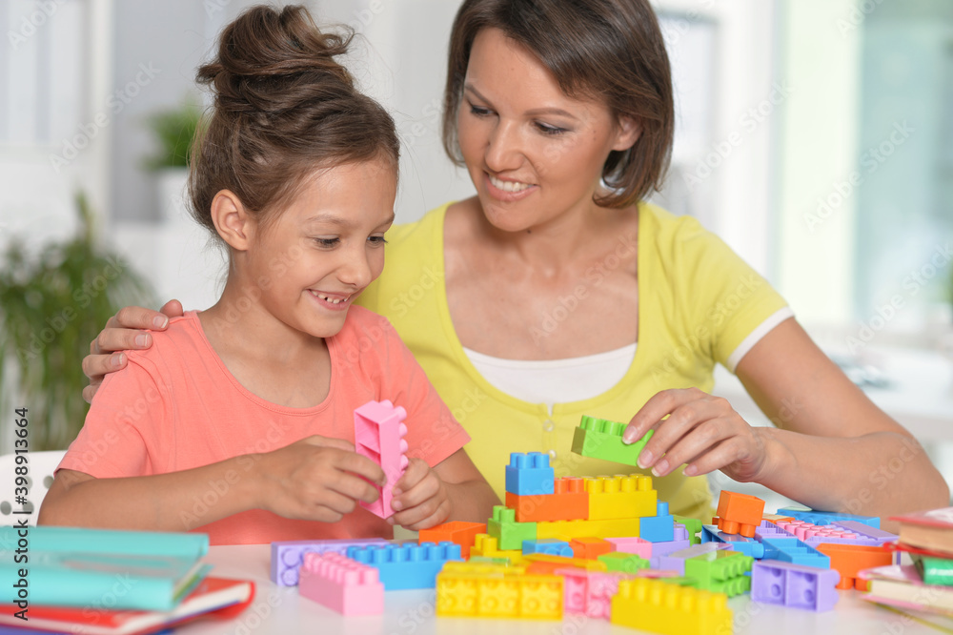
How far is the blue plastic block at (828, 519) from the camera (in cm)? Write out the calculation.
Opposite edges: (776, 513), (880, 524)
True size ≈ 13.8 cm
Apparent size = √((880 - 776)² + (524 - 513)²) = 105 px
Focal length ≈ 890 px
Distance = focal length · true size / apparent size = 890 · 13.8 / 105 = 117.0 cm
